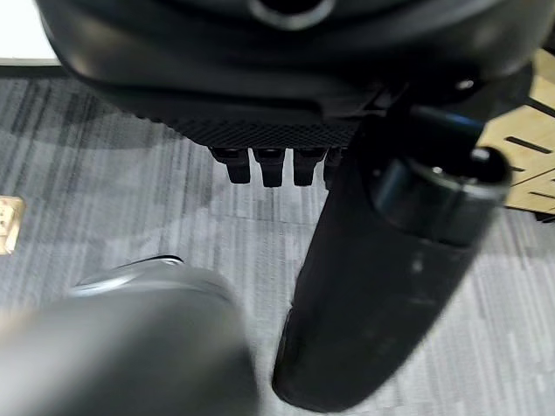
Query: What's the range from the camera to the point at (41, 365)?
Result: 11.3 cm
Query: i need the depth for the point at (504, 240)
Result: 105.8 cm
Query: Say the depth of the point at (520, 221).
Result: 114.2 cm
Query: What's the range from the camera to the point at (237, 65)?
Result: 4.9 cm
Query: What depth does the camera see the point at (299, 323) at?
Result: 6.4 cm
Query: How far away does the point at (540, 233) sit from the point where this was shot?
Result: 116.4 cm
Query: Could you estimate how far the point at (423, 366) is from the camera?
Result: 72.3 cm
